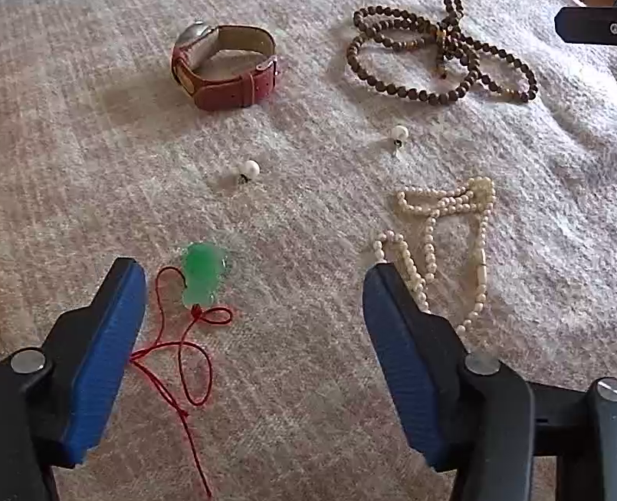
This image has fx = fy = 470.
Given 550mm, is point column 491, row 164 nearer the camera than that?
A) No B) Yes
Answer:
B
I need to know which is nearer the camera, point column 133, row 335 or point column 418, row 469.
A) point column 418, row 469 B) point column 133, row 335
Answer:
B
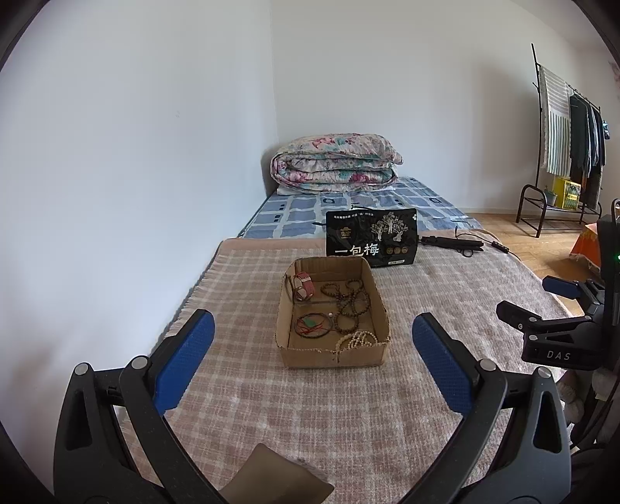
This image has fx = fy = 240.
Given 130mm, is point column 171, row 423 nearer the camera than that?
A) Yes B) No
Answer:
B
I need to know which is nearer the camera, point column 298, row 356 or point column 198, row 257.
A) point column 298, row 356 B) point column 198, row 257
Answer:
A
